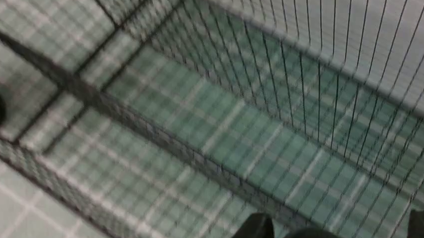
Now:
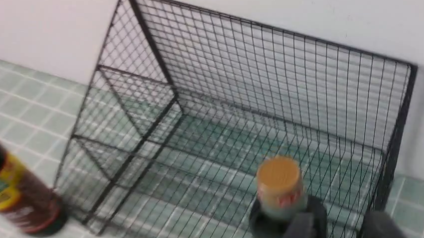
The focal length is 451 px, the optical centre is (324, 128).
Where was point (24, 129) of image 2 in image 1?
out of view
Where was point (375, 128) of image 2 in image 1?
out of view
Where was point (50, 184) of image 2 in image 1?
out of view
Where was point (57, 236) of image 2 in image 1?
out of view
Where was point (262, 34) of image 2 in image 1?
out of view
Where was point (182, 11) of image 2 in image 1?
out of view
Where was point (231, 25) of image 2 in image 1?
out of view
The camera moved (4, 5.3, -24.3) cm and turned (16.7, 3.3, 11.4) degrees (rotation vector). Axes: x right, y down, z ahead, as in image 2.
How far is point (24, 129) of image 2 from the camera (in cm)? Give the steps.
Match in image 1: out of view, so can't triangulate
Estimated depth ≈ 76.9 cm
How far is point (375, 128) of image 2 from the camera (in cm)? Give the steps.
Match in image 1: out of view, so can't triangulate
Estimated depth ≈ 60.4 cm
